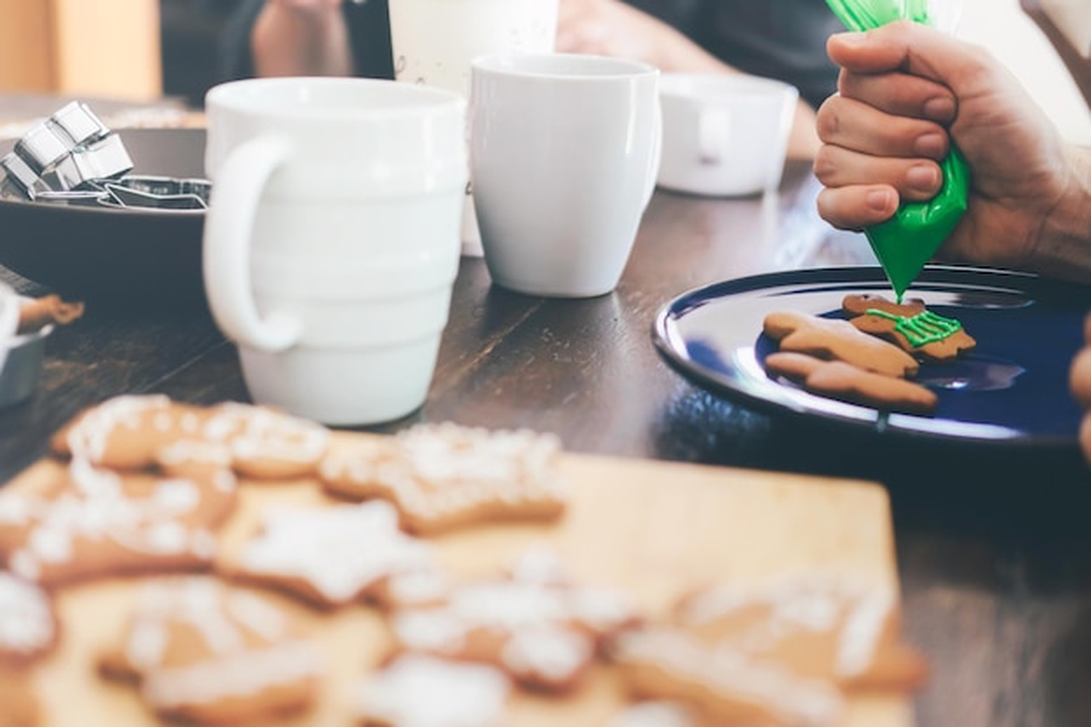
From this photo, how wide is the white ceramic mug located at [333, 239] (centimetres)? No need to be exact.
Approximately 8 centimeters.
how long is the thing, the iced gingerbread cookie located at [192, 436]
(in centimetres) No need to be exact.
Approximately 8 centimeters.
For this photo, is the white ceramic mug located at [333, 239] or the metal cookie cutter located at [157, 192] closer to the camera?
The white ceramic mug.
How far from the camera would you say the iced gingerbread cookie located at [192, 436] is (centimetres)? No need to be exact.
Approximately 59 centimeters.
